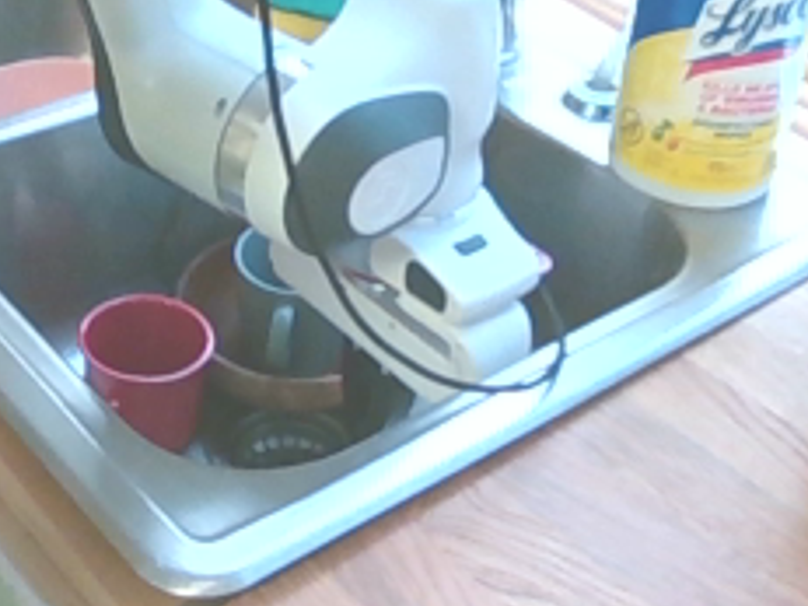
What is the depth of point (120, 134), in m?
0.719
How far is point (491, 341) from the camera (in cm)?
74.4
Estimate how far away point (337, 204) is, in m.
0.648
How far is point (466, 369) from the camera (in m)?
0.749
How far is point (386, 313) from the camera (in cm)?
80.8
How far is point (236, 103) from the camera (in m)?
0.664
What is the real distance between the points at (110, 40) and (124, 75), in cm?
2.2
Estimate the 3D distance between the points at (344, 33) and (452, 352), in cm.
20.1
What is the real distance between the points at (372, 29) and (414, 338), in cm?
20.3
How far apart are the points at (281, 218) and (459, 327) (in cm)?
14.1
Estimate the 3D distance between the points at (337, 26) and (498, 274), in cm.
16.5
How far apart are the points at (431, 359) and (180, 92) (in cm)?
22.0
